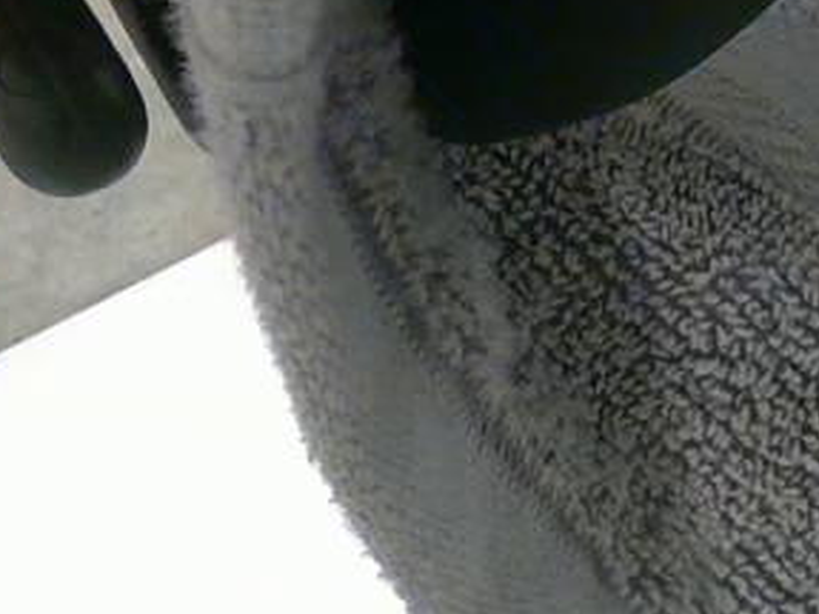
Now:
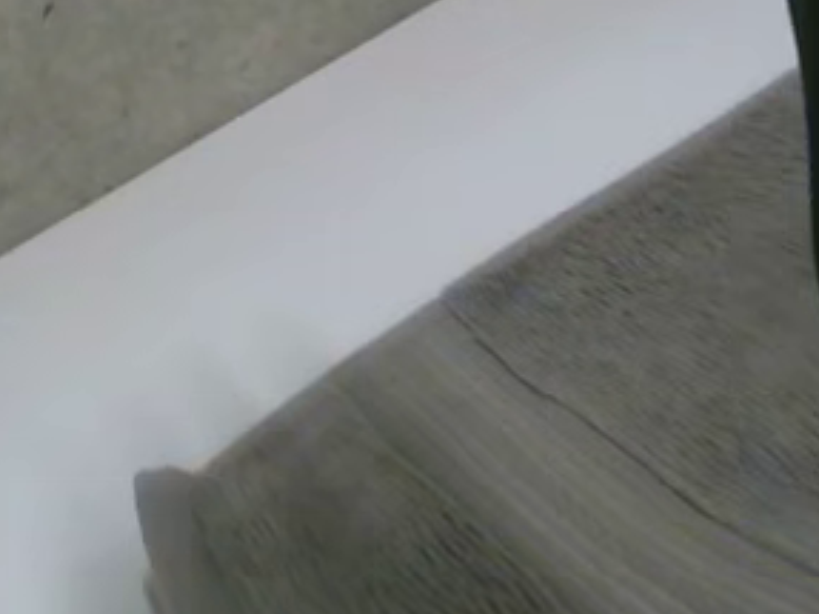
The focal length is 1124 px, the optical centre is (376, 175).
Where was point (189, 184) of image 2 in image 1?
[90, 340]
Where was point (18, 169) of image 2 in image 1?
out of view
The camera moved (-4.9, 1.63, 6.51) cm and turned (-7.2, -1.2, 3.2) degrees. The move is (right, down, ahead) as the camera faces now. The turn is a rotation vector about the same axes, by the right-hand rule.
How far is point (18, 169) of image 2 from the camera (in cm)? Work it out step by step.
Same point in image 1: out of view, so can't triangulate
Estimated depth ≈ 58.0 cm
